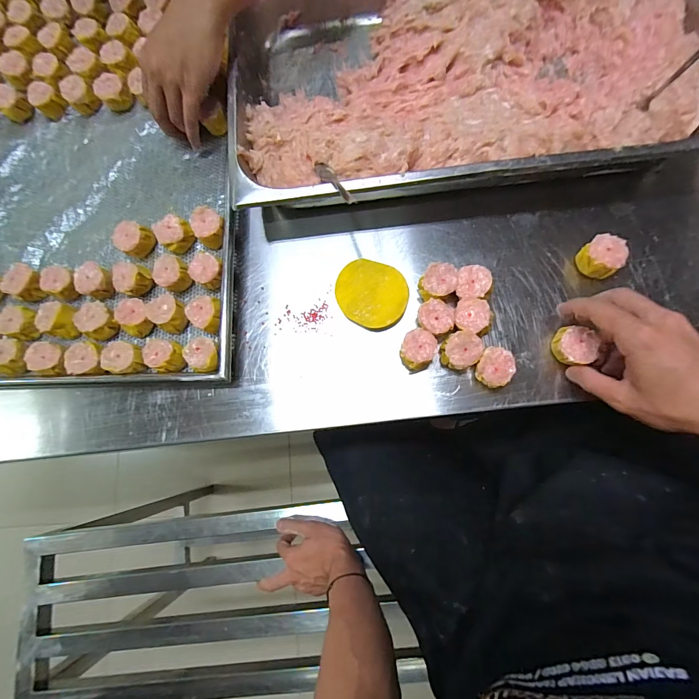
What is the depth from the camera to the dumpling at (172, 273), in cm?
42.3
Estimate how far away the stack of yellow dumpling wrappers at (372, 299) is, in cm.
40.9
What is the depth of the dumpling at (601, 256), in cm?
38.4
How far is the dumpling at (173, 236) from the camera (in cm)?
43.9
